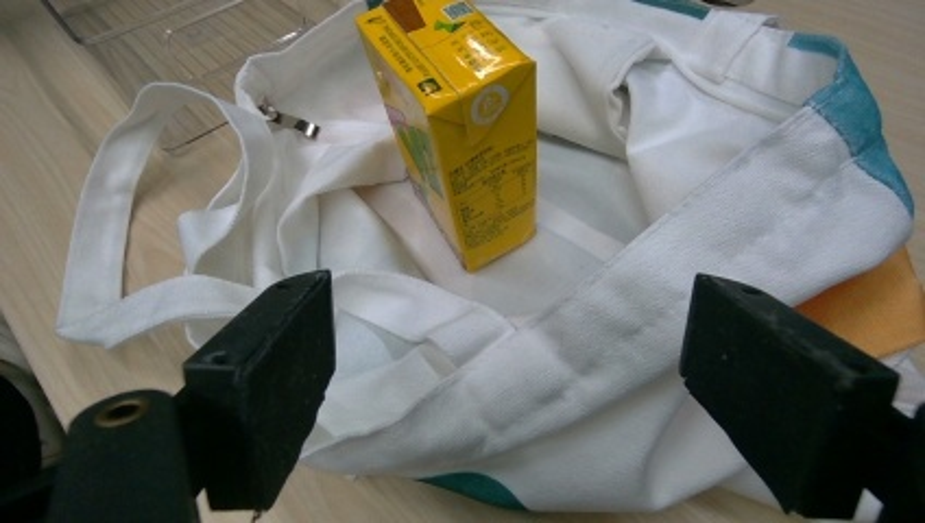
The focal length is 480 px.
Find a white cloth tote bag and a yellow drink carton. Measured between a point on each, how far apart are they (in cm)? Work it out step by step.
White cloth tote bag: at (509, 397), depth: about 14.9 cm
Yellow drink carton: at (454, 73), depth: about 15.2 cm
Difference in the image plane: about 10.5 cm
Depth difference = 15.2 - 14.9 = 0.3 cm
Straight-line distance = sqrt(difference in the image plane^2 + depth difference^2) = sqrt(10.5^2 + 0.3^2) = 10.5 cm
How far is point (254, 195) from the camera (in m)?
0.209
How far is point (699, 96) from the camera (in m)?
0.226
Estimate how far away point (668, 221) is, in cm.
14.4
